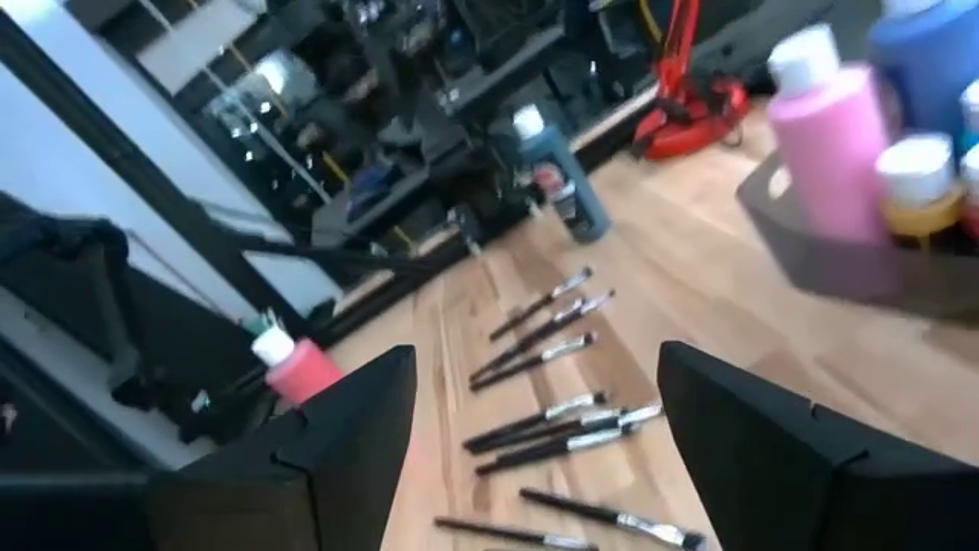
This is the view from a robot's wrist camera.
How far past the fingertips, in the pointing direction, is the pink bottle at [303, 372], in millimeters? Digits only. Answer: 272
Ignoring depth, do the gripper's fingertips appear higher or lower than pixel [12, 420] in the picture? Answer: higher
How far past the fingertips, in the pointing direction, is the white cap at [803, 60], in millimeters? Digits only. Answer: 187
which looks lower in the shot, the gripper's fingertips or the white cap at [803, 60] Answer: the gripper's fingertips
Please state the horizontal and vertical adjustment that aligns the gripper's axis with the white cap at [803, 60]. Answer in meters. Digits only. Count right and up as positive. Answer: [0.149, 0.071]
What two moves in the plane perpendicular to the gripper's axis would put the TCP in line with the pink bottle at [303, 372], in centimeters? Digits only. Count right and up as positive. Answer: [-18.0, -17.1]
